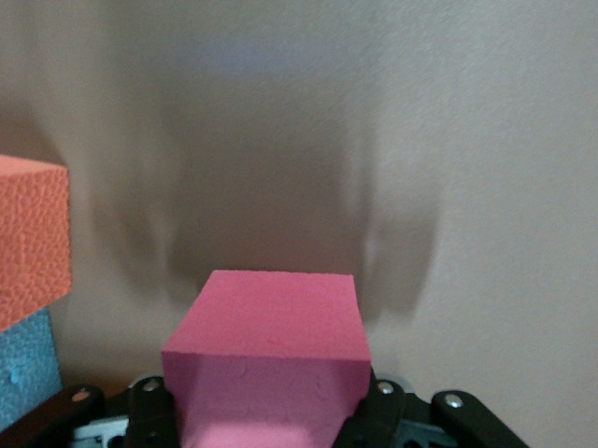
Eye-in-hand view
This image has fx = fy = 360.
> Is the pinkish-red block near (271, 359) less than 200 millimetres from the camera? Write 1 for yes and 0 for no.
1
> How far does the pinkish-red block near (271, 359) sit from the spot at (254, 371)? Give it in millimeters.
6
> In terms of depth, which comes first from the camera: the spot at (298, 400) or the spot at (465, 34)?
spot at (298, 400)
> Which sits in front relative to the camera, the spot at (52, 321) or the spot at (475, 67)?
spot at (475, 67)
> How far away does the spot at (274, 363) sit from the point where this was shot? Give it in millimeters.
99
